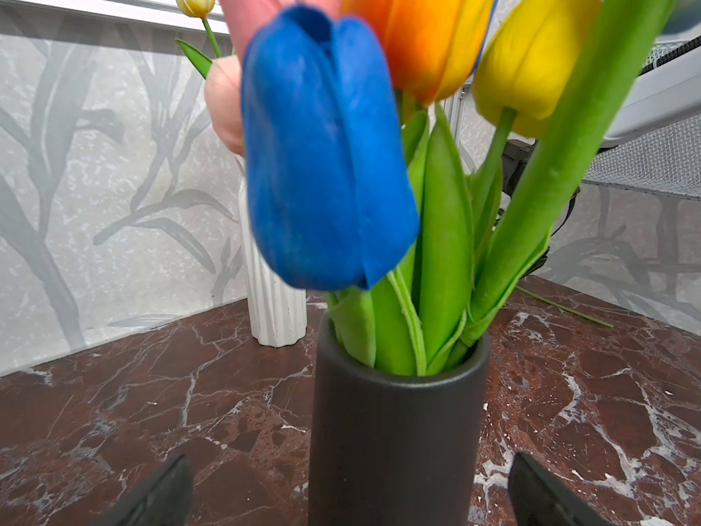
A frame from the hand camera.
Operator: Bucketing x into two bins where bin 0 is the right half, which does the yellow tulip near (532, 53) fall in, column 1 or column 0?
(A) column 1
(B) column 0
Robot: (B) column 0
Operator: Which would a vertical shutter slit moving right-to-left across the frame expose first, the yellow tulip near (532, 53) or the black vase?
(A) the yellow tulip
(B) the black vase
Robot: (A) the yellow tulip
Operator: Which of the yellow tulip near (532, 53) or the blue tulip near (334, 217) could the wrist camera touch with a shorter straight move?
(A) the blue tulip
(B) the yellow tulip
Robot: (A) the blue tulip
